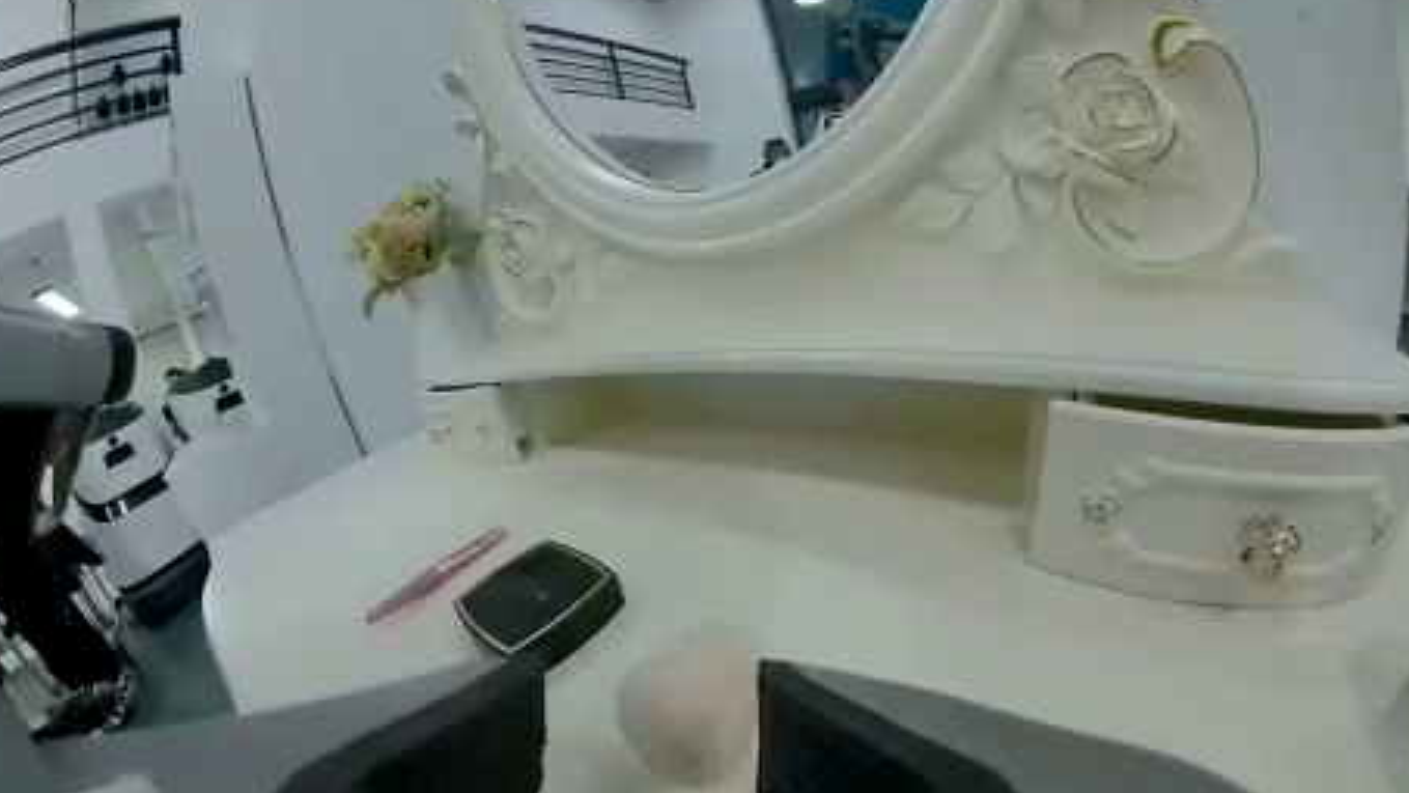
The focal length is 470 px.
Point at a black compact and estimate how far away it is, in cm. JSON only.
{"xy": [548, 598], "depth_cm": 20.4}
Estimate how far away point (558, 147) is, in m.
0.39
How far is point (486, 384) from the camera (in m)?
0.40
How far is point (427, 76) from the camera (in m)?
0.49
